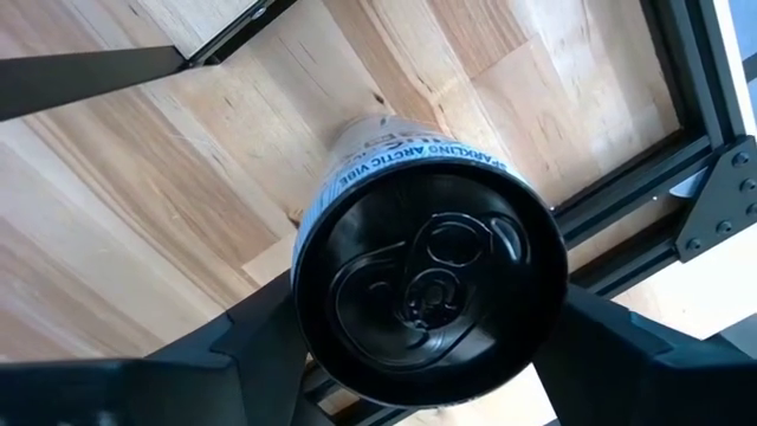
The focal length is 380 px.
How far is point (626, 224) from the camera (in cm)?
25.7
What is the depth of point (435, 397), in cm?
8.5
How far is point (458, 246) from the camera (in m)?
0.078
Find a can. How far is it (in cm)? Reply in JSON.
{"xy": [429, 260], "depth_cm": 7.8}
